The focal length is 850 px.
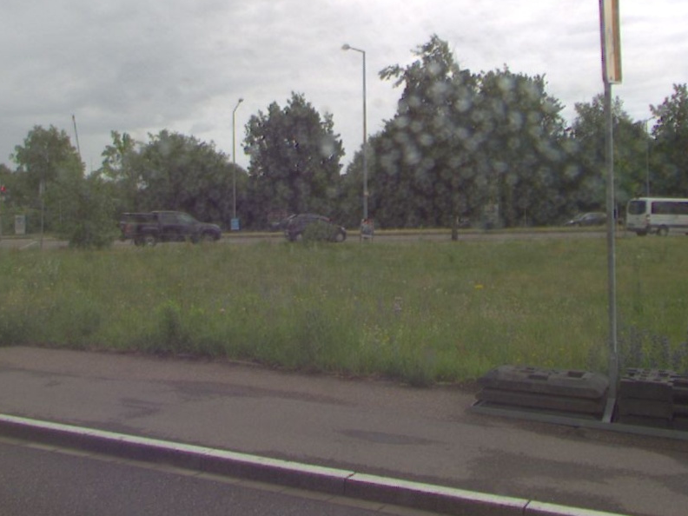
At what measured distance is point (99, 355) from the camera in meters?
8.54

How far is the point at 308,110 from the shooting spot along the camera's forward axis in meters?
67.1

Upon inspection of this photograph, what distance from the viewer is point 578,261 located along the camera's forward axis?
2788cm

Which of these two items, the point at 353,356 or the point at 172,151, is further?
the point at 172,151

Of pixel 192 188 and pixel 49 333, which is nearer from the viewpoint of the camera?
pixel 49 333

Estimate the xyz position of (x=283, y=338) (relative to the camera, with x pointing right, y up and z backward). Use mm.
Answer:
(-624, -775, -8623)

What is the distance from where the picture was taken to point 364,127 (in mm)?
43419

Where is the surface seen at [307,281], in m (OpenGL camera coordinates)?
(-0.81, -0.46, -18.16)

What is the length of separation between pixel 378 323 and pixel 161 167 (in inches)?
2206

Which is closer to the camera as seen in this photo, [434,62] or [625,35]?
[625,35]

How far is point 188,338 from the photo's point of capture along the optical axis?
8510 mm

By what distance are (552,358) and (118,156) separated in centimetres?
6405

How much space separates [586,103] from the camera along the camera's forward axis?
80092 millimetres

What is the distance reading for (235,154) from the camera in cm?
6777

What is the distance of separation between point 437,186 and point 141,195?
26.0m

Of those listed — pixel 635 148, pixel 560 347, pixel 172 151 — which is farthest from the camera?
pixel 635 148

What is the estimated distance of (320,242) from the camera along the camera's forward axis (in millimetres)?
34031

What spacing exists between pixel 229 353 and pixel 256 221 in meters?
65.9

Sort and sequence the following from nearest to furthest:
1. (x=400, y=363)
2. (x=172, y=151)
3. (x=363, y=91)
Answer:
(x=400, y=363) < (x=363, y=91) < (x=172, y=151)

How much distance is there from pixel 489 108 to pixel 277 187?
26.5 m

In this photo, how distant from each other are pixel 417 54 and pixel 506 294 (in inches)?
1262

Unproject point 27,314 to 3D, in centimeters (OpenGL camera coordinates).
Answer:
(-363, -63, -949)

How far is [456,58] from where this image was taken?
44.9 meters
